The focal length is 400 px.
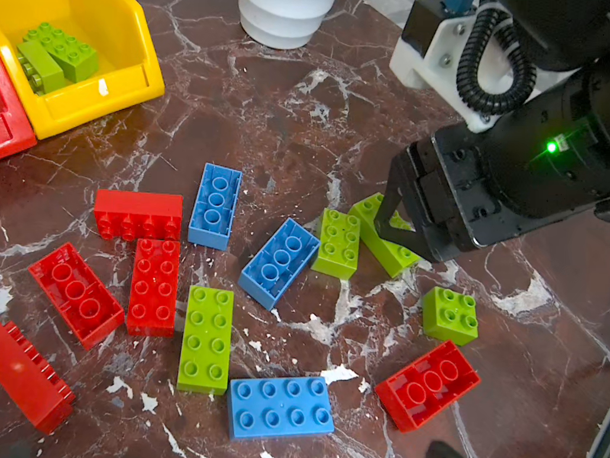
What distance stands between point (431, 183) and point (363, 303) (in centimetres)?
12.1

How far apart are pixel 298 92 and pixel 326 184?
0.120 metres

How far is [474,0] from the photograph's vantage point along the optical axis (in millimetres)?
263

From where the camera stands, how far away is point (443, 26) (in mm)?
256

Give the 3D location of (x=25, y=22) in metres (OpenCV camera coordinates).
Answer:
(-0.288, -0.200, 0.366)

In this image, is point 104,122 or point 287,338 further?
point 104,122

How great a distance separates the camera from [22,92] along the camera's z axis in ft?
0.866

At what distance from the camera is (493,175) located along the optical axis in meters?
0.240

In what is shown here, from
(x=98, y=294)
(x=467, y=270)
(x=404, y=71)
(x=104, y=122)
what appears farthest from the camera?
(x=467, y=270)

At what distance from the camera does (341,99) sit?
461 mm

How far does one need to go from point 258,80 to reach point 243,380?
307 millimetres

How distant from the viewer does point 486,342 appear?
1.151ft

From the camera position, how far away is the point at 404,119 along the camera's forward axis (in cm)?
47.4

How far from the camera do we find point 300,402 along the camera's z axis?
0.836 ft

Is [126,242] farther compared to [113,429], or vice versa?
[126,242]

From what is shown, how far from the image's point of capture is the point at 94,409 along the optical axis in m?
0.226

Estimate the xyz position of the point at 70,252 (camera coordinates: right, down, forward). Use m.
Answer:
(-0.165, 0.015, 0.252)

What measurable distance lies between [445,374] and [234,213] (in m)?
0.187

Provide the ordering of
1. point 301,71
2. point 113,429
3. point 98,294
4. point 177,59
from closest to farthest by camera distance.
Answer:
point 113,429 < point 98,294 < point 177,59 < point 301,71

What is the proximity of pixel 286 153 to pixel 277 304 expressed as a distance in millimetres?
150

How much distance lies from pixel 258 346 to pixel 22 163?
240mm

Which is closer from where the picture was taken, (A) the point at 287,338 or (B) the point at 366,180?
(A) the point at 287,338

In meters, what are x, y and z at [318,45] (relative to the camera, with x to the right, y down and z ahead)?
(0.011, -0.209, 0.504)
